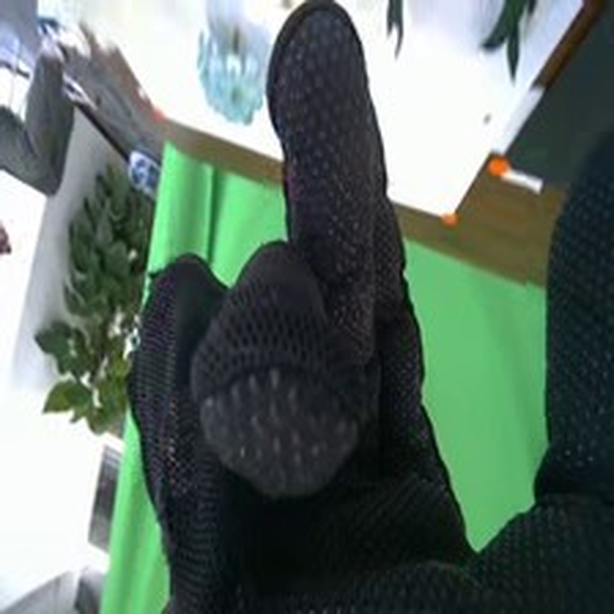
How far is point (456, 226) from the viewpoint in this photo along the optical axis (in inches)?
11.13

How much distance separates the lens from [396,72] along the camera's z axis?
179 millimetres

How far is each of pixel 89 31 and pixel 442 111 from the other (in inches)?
10.60

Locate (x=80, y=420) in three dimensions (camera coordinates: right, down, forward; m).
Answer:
(-1.998, 0.570, 2.677)

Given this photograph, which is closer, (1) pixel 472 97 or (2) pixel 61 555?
(1) pixel 472 97

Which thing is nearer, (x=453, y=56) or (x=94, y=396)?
(x=453, y=56)

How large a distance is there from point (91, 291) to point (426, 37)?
3049 mm

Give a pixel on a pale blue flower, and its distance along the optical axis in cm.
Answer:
[234, 75], 18.8 cm

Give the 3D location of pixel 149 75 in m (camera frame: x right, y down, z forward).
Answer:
(-0.137, -0.110, 0.263)

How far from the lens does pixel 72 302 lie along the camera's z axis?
2.513m

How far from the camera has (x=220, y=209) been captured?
129.9cm

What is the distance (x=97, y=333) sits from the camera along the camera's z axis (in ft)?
8.607

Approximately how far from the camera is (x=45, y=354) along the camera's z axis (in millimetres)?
2442

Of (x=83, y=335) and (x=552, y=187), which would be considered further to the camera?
(x=83, y=335)

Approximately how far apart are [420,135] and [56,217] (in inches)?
118.56

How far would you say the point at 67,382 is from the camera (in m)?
2.536

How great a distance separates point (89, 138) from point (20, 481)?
1.620 metres

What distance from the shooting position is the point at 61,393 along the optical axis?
2506 millimetres
